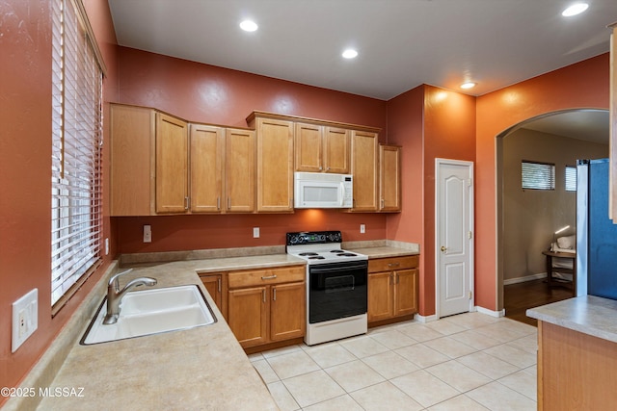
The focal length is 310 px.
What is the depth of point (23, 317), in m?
0.853
